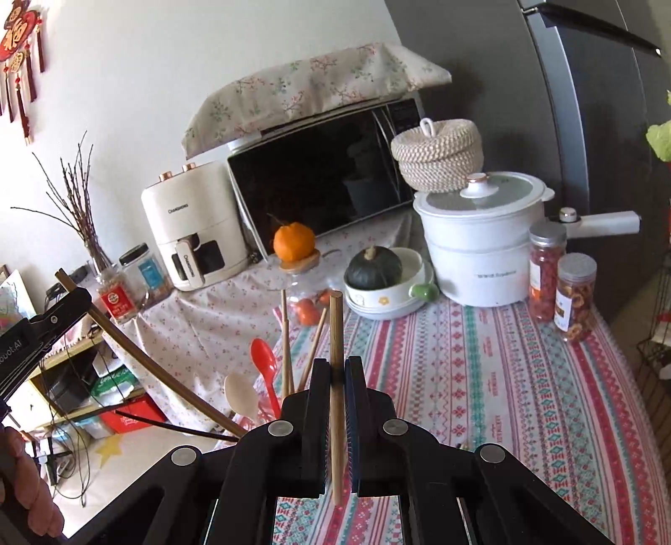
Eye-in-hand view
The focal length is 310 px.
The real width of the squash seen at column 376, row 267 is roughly 10.1 centimetres.
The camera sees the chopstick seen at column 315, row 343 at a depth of 56.2 centimetres.
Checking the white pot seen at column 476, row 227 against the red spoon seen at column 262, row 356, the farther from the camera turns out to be the white pot.
